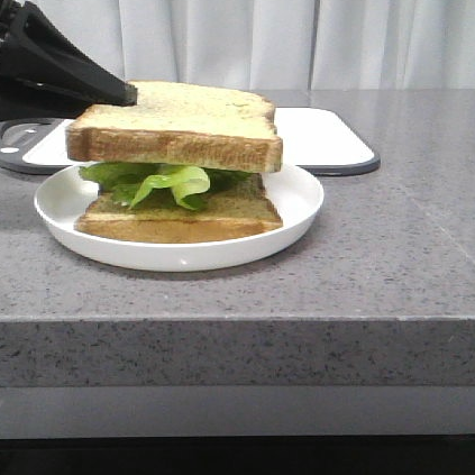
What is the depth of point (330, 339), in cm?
26.2
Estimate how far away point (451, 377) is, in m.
0.271
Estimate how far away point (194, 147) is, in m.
0.288
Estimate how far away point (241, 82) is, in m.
0.855
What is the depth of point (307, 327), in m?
0.259
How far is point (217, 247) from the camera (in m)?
0.281
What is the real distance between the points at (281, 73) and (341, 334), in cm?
64.8
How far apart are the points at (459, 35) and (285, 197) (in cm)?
63.8
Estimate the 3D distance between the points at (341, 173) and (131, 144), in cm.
21.3
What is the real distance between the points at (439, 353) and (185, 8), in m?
0.715
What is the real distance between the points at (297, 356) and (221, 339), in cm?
3.7
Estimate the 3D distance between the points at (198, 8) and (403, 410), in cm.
66.4
